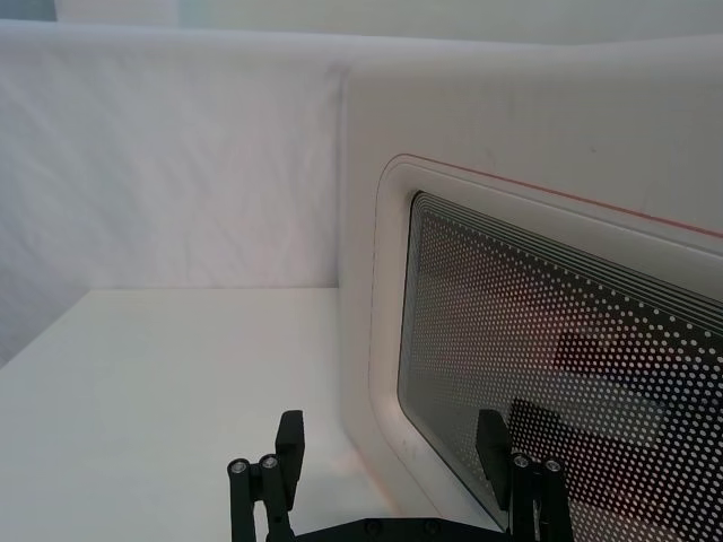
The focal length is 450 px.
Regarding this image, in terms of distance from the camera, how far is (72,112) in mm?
478

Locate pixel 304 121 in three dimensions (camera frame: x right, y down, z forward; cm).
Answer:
(-6.9, -17.0, 50.8)

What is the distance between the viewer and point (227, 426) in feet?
1.16

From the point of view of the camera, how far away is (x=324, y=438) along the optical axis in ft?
1.12

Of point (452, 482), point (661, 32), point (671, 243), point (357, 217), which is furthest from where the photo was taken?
point (661, 32)

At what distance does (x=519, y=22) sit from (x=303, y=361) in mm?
514

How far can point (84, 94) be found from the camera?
0.47 metres

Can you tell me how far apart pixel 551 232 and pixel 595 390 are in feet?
0.17

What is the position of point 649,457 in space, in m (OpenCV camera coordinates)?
(0.083, 0.055, 0.131)

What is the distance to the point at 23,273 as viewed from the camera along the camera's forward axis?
54.5cm

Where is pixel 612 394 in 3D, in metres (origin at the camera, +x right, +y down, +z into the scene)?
(0.077, 0.038, 0.138)

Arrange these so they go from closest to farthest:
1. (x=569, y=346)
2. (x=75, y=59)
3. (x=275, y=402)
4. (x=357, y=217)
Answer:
(x=569, y=346) < (x=357, y=217) < (x=275, y=402) < (x=75, y=59)

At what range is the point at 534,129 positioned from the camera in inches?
5.37

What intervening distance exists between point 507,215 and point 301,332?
1.195 ft

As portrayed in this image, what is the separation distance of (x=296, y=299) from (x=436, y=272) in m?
0.37

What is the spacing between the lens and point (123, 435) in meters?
0.34

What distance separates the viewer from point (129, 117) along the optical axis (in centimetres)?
48.7

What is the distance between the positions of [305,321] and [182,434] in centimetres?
19.7

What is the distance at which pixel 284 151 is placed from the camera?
1.705ft

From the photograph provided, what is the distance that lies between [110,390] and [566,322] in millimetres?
383

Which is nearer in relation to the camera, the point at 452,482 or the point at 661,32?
the point at 452,482

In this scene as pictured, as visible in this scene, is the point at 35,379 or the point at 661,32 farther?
the point at 661,32

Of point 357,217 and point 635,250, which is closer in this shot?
point 635,250
